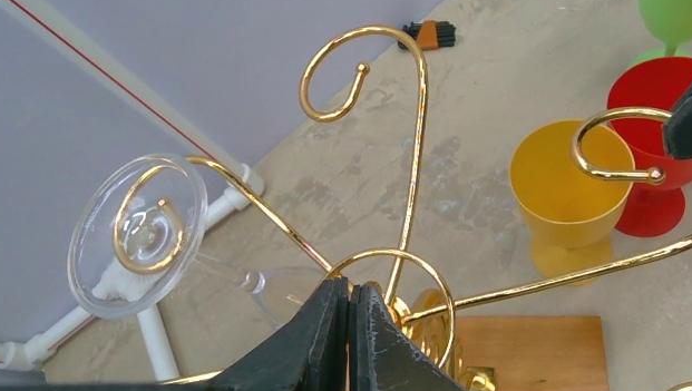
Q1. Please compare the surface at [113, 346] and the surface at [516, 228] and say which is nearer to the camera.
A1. Checking the surface at [113, 346] against the surface at [516, 228], the one with less depth is the surface at [516, 228].

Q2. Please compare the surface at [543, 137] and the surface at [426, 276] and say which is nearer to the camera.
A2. Checking the surface at [543, 137] against the surface at [426, 276], the one with less depth is the surface at [543, 137].

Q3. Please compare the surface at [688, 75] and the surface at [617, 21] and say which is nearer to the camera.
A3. Checking the surface at [688, 75] against the surface at [617, 21], the one with less depth is the surface at [688, 75].

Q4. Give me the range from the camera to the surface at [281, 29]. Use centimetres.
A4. The surface at [281, 29] has a depth from the camera of 56.6 cm.

